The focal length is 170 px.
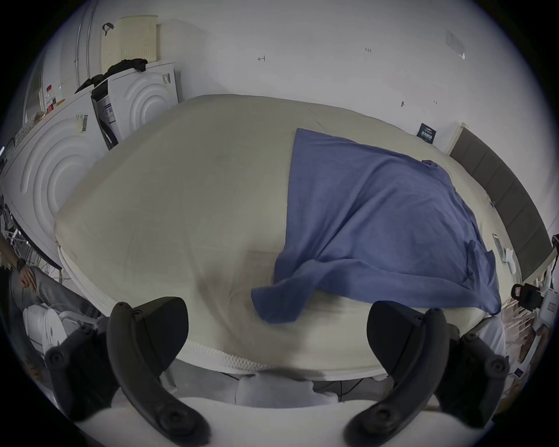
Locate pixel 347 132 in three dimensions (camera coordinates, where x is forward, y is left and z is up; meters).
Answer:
(0.488, -0.234, 0.319)

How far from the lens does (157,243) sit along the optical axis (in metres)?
0.194

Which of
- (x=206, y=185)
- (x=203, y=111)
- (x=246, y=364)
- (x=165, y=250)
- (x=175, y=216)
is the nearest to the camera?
(x=246, y=364)

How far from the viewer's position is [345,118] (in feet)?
2.077

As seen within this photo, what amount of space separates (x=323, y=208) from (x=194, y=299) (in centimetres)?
21.9

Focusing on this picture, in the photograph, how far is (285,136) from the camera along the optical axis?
0.406 m

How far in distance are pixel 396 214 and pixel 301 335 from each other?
0.267 m

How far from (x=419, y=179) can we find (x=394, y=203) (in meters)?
0.231

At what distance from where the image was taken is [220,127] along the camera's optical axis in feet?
1.416

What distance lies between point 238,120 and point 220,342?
581 mm

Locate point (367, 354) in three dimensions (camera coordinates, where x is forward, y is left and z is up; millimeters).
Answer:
(129, -98, -146)

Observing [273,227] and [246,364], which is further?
[273,227]

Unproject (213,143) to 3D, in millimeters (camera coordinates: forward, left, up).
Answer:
(366, 168, 206)

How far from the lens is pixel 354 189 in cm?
29.1

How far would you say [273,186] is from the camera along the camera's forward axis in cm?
27.6

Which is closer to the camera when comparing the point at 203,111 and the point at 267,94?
the point at 203,111

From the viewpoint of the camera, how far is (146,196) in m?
0.248

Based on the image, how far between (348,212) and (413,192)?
0.783 feet

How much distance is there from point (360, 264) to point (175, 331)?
0.197 metres

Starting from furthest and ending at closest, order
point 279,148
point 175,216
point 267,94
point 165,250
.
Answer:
point 267,94
point 279,148
point 175,216
point 165,250

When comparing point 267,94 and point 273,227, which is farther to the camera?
point 267,94

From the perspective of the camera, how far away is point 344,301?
0.170 meters

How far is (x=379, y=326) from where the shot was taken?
6.5cm
